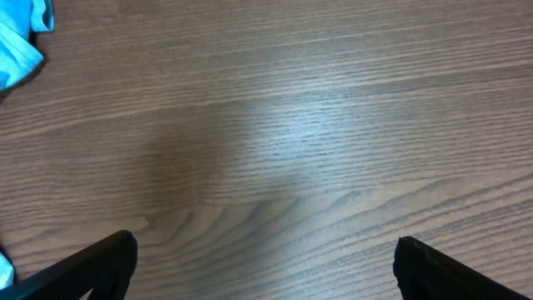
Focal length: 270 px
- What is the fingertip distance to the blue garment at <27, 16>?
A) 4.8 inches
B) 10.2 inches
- B
